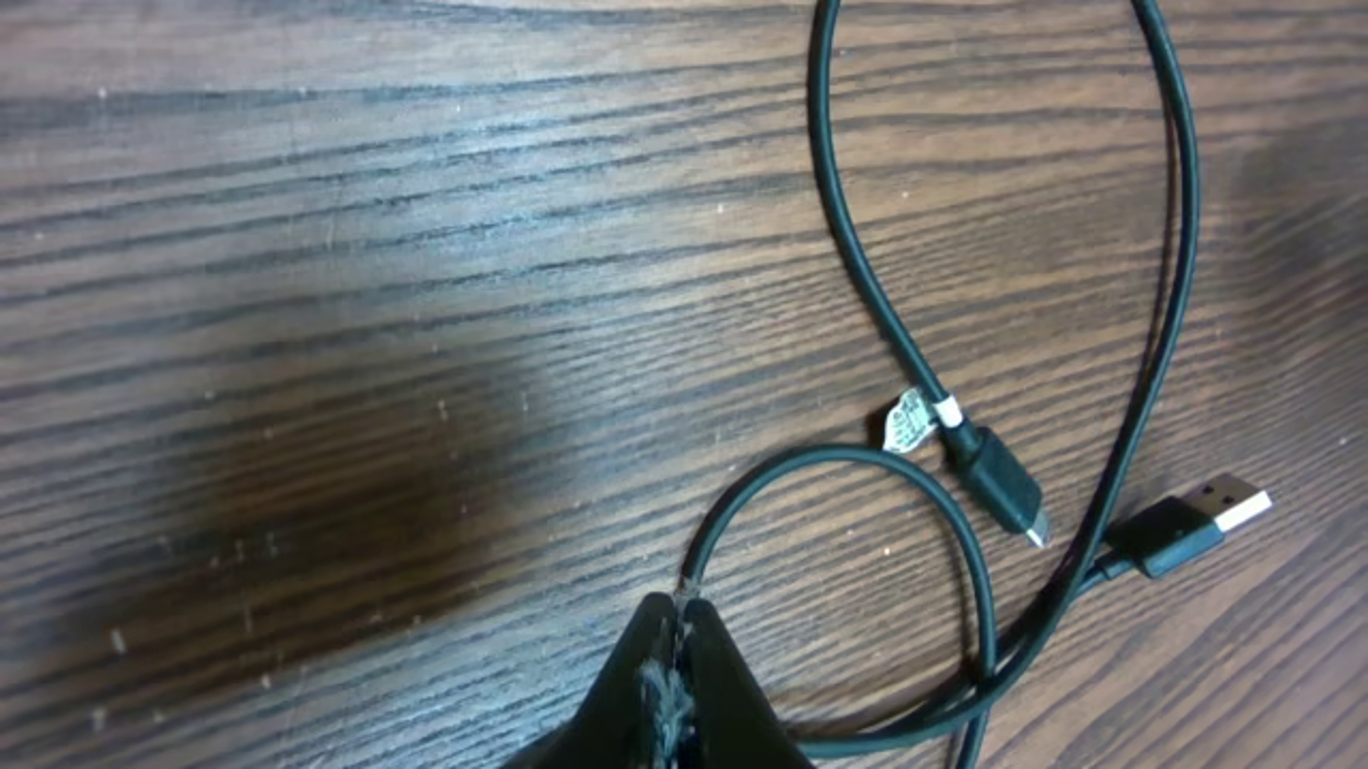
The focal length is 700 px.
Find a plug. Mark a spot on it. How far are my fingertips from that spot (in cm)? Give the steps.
Where the fingertips would meet: at (678, 631), depth ≈ 9.5 cm
Plug: at (1161, 537), depth ≈ 15.3 cm
Ahead = object depth - fingertip depth = 15.3 - 9.5 = 5.8 cm
Right of the fingertips ≈ 10.7 cm
Down from the fingertips ≈ 0.0 cm
Distance = √(ahead² + right² + down²) = √(5.8² + 10.7² + 0.0²) = 12.2 cm
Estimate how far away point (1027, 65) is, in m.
0.15
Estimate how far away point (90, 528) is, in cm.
9.4
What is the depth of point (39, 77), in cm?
9.0
